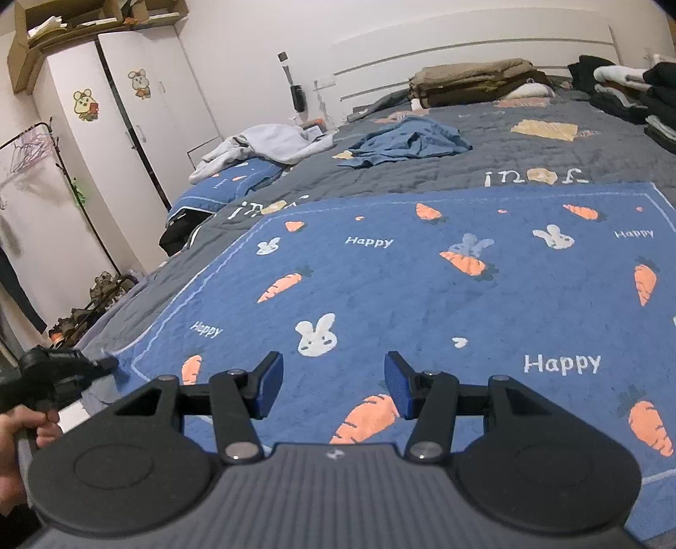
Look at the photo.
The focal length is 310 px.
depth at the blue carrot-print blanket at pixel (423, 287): 0.300 m
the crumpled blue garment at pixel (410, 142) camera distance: 0.697 m
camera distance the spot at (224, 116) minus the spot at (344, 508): 2.055 m
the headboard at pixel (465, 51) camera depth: 1.191 m
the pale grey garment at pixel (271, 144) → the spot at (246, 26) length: 1.343 m
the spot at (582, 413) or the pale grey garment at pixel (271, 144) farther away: The pale grey garment at pixel (271, 144)
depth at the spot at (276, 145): 1.116 m
